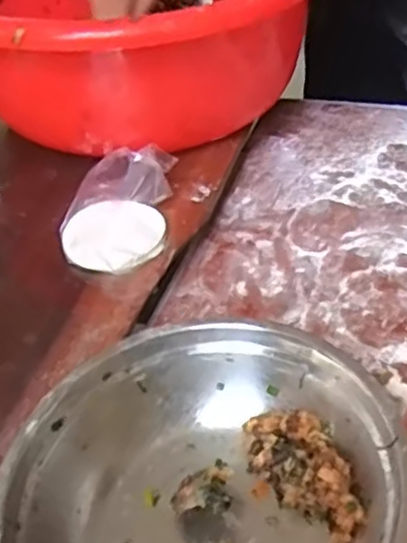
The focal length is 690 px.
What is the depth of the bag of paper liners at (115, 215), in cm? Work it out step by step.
Endpoints: (119, 148), (119, 274)
Real size ≈ 11.1 cm
Size in the image = 274 − 148 = 126 px
Depth = focal length × real size ÷ size in the image = 690 × 11.1 ÷ 126 = 60.8 cm
